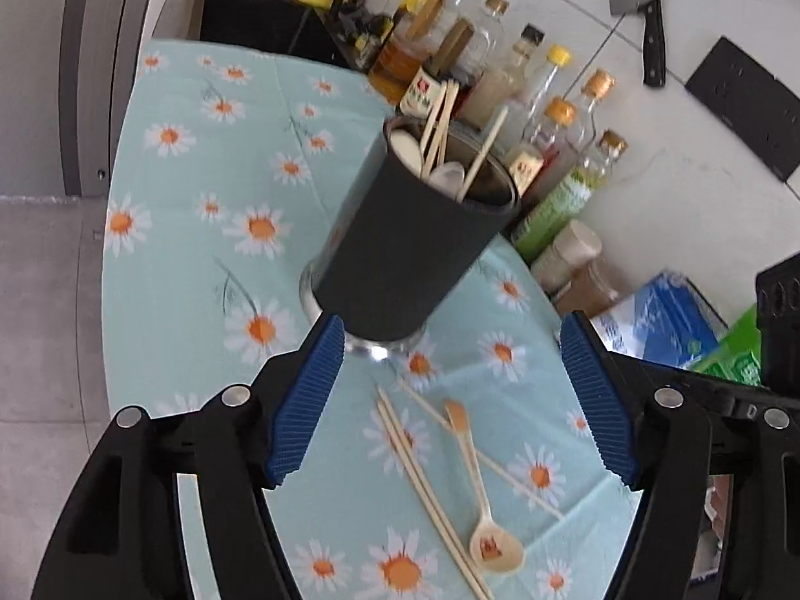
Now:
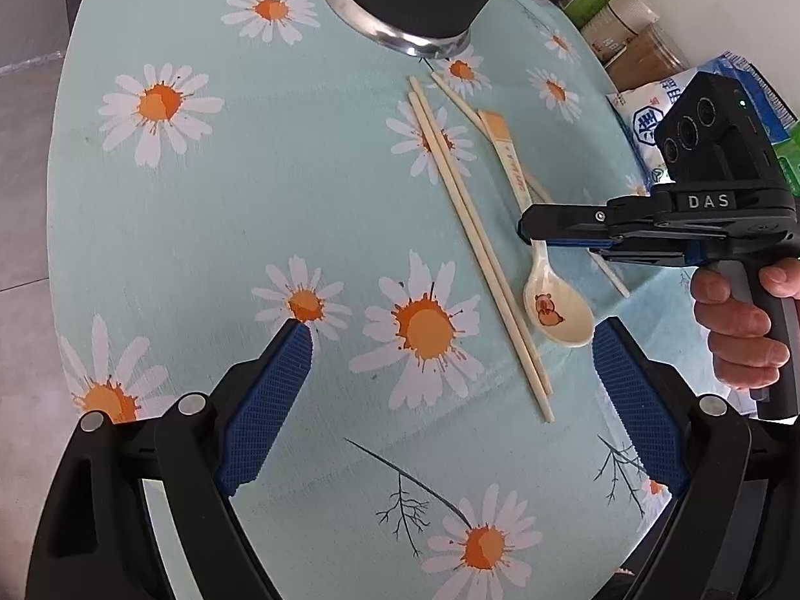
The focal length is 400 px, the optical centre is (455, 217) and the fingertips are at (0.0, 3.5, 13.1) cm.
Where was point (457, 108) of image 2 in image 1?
[417, 405]
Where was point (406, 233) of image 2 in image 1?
[384, 515]
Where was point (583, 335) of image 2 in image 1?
[517, 562]
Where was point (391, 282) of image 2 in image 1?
[376, 548]
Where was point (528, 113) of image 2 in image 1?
[478, 387]
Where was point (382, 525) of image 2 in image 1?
out of view
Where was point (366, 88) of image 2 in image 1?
[344, 404]
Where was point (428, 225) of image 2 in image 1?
[399, 507]
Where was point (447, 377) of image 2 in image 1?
[418, 599]
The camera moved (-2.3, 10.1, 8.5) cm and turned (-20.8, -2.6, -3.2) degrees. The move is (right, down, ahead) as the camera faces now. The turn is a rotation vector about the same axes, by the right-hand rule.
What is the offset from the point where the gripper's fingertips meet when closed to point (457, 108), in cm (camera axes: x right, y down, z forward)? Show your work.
Same point in image 1: (417, 405)
Lens distortion: too large to triangulate
Depth by eye ≈ 24.1 cm
Right of the camera ≈ 0.1 cm
Down from the camera ≈ -6.8 cm
From the fingertips = (right, down, depth) - fingertips = (0.1, -6.8, 24.1) - (0.0, 3.5, 13.1) = (0.1, -10.3, 11.0) cm
If I closed now, would that point be between the fingertips? no
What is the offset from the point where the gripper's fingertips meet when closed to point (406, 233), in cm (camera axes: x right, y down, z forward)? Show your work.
Same point in image 1: (384, 515)
Lens distortion: too large to triangulate
Depth by eye ≈ 18.3 cm
Right of the camera = (x - centre x) · depth / focal length = (406 - 455) · 18.3 / 400 = -2.2 cm
Down from the camera = (y - centre y) · depth / focal length = (233 - 217) · 18.3 / 400 = 0.7 cm
From the fingertips = (right, down, depth) - fingertips = (-2.2, 0.7, 18.3) - (0.0, 3.5, 13.1) = (-2.2, -2.8, 5.2) cm
If I closed now, would that point be between the fingertips? no
